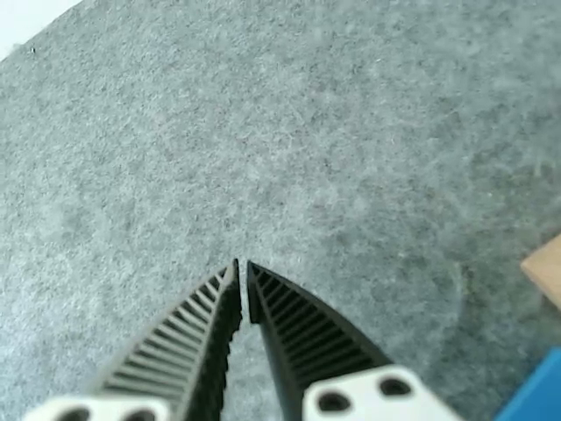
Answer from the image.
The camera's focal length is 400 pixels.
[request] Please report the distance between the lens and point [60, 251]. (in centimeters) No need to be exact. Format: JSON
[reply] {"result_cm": 22}
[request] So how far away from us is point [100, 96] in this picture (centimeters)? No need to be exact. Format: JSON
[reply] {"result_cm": 24}
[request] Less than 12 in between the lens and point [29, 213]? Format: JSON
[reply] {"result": true}
